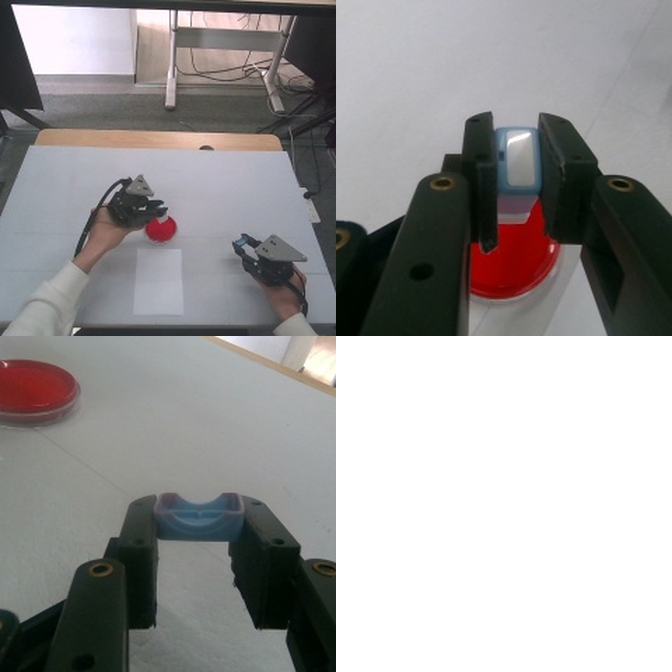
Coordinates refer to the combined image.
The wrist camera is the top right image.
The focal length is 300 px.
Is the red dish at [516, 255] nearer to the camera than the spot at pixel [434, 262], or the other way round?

the spot at pixel [434, 262]

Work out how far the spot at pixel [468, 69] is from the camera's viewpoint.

approximately 26 centimetres

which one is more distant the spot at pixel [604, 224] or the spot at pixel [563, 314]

the spot at pixel [563, 314]

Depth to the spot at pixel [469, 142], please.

approximately 10 centimetres

